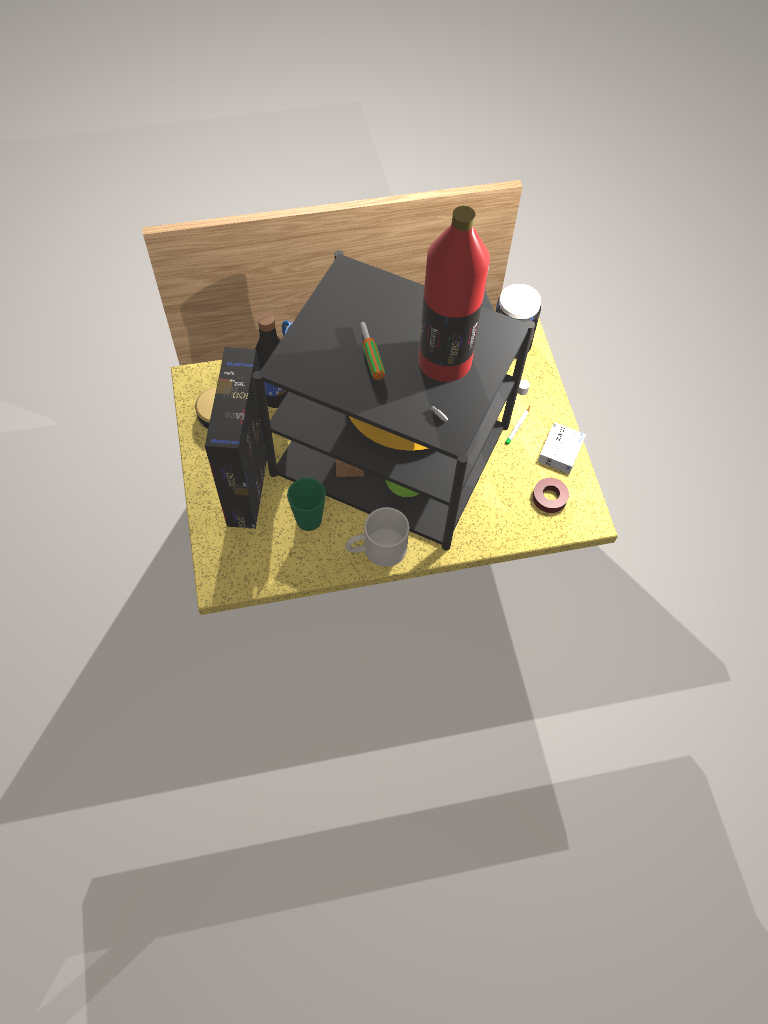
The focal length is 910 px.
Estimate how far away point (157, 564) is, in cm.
253.0
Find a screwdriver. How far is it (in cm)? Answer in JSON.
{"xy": [372, 354], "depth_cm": 146.0}
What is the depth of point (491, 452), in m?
1.75
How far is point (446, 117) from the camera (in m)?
3.44
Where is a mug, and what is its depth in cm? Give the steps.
Location: (385, 533)
Opposite edges: (370, 560), (395, 509)
Size in the image = sqrt((395 - 370)**2 + (560 - 509)**2) = 57 px
Physical size ~ 10.2 cm
Depth = focal length * physical size / size in the image = 910 * 10.2 / 57 = 162.8 cm
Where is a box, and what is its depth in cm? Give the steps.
Location: (561, 448)
Opposite edges: (553, 467), (569, 428)
Size in the image = sqrt((569 - 553)**2 + (467 - 428)**2) = 42 px
Physical size ~ 8.5 cm
Depth = focal length * physical size / size in the image = 910 * 8.5 / 42 = 184.2 cm
